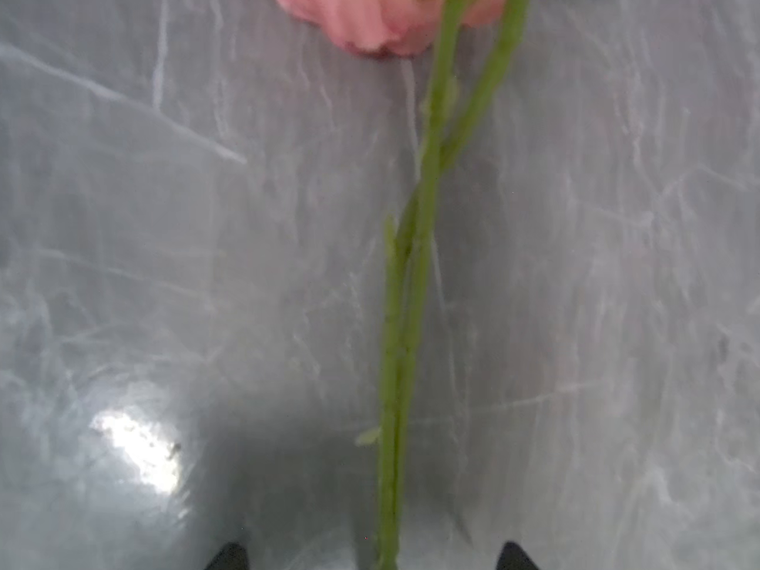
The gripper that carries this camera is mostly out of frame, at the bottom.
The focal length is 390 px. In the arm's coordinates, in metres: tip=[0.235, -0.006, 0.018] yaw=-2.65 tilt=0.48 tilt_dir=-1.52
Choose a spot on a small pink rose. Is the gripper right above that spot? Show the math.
Small pink rose: at (371, 18)
Going straight down, the gripper lands at: (373, 545)
Gap right in the picture ≈ -0.003 m
Gap up in the picture ≈ 0.113 m
Picture right, in the arm's axes = (cos(yaw), sin(yaw)) = (cos(-2.65), sin(-2.65)) = (-0.882, -0.472)
Picture up, in the arm's axes = (-sin(yaw), cos(yaw)) = (0.472, -0.882)
Move = gap right × picture right + gap up × picture up = -0.003 × (-0.882, -0.472) + 0.113 × (0.472, -0.882) = (0.056, -0.098) m
New position = tip + move = (0.235, -0.006) + (0.056, -0.098) = (0.291, -0.104) m
Length of the move = √(0.056² + (-0.098)²) = 0.113 m
Lined up (within 0.02 m)? 0.113 ≥ 0.02, so no
